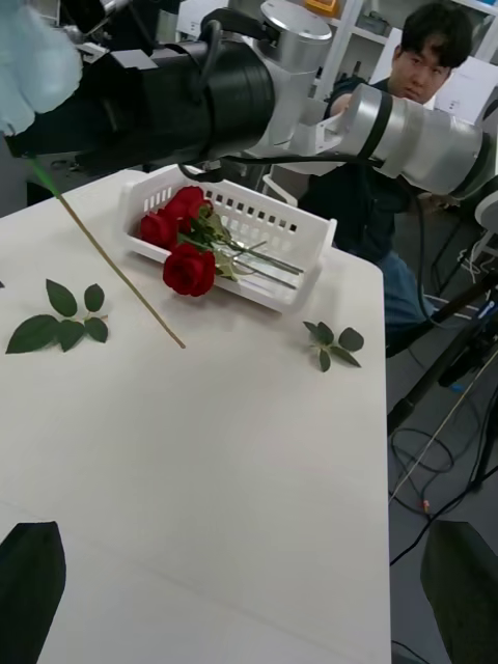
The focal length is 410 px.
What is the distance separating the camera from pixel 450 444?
1.750 m

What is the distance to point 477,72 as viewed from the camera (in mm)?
2512

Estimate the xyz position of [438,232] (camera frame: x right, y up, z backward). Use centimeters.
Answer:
(201.1, 104.5, -424.9)

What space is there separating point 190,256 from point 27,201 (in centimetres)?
208.8

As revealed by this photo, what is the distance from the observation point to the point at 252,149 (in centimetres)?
38.9

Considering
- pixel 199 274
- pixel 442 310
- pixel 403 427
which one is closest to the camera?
pixel 199 274

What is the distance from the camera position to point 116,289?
0.654 meters

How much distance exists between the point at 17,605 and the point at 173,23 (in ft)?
7.580

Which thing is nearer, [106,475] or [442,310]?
[106,475]

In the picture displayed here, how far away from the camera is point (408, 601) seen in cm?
119.3

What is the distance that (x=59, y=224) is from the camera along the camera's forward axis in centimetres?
76.1

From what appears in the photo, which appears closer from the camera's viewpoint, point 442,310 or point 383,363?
point 383,363

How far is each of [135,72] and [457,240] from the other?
451.8 centimetres

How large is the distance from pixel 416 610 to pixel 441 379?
2.246 ft

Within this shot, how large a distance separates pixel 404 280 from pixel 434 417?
772mm

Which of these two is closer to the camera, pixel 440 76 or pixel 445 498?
pixel 440 76

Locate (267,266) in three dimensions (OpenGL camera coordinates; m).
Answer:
(0.043, 0.139, -0.856)

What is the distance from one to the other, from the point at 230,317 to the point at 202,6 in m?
2.688

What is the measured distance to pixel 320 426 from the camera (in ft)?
1.799

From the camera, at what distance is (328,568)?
1.309 feet

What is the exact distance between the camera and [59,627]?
304 millimetres

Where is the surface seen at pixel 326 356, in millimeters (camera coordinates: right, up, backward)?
(130, -40, -668)

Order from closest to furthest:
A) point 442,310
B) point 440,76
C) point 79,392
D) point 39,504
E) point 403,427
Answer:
point 39,504, point 79,392, point 440,76, point 442,310, point 403,427
